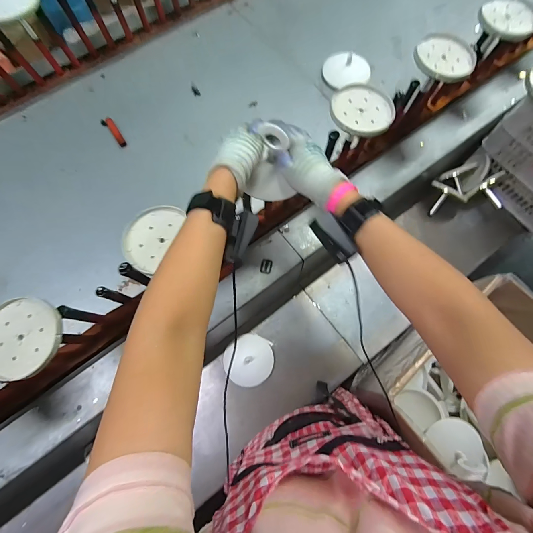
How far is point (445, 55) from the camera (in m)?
0.54
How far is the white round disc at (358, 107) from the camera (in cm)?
51.4
